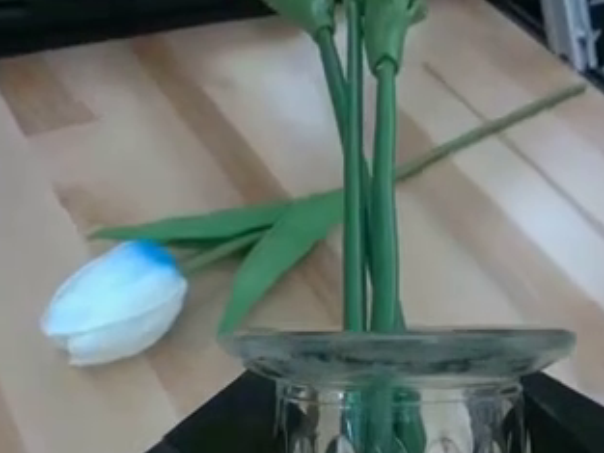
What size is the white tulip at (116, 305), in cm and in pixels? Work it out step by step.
True size ≈ 4.4 cm
Edges: (56, 344), (178, 266)
Size in the image = √((178 - 56)² + (344 - 266)²) = 145 px
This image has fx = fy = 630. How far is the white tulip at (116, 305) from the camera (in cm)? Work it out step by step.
Distance from the camera = focal length × true size / size in the image = 630 × 4.4 / 145 = 19.1 cm
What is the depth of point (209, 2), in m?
0.339
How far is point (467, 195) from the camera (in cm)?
30.0
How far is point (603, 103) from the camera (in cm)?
38.1
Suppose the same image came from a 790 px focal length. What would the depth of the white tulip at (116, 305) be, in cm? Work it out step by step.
Distance from the camera = focal length × true size / size in the image = 790 × 4.4 / 145 = 24.0 cm
